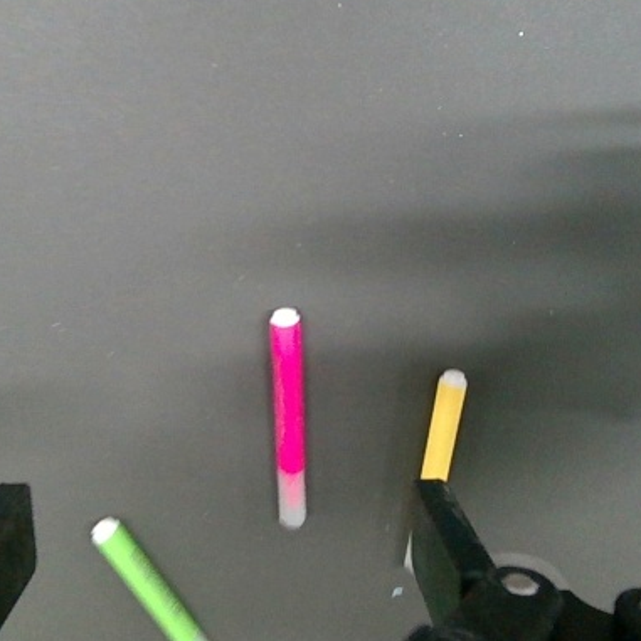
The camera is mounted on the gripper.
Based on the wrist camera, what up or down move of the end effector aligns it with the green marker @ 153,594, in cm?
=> down by 14.5
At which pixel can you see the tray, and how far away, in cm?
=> Not found.
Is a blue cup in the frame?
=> No.
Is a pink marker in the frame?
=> Yes.
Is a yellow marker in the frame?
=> Yes.
